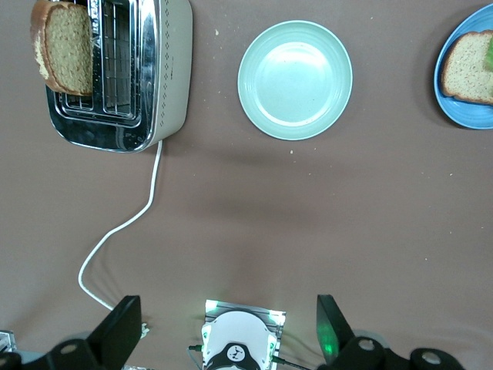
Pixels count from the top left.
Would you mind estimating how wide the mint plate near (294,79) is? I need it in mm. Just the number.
199
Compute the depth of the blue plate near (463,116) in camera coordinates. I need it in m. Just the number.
0.528
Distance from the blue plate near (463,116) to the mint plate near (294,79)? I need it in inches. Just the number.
12.2
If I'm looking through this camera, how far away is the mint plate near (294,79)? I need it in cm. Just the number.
53.3
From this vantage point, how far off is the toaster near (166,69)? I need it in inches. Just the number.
16.1
